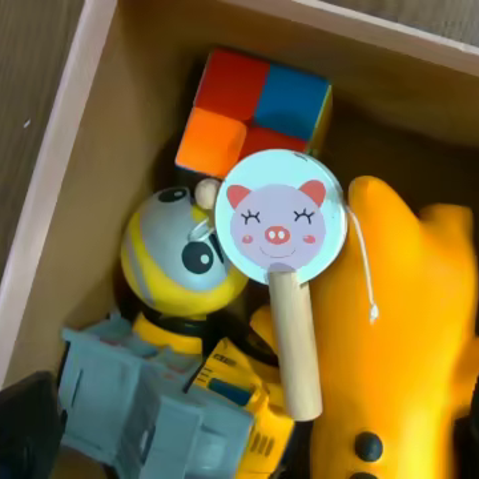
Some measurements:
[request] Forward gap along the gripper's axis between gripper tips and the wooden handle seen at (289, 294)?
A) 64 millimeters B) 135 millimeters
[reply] A
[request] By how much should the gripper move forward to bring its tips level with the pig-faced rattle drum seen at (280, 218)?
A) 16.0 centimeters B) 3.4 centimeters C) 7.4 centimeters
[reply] C
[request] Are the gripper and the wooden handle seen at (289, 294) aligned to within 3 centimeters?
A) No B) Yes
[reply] B
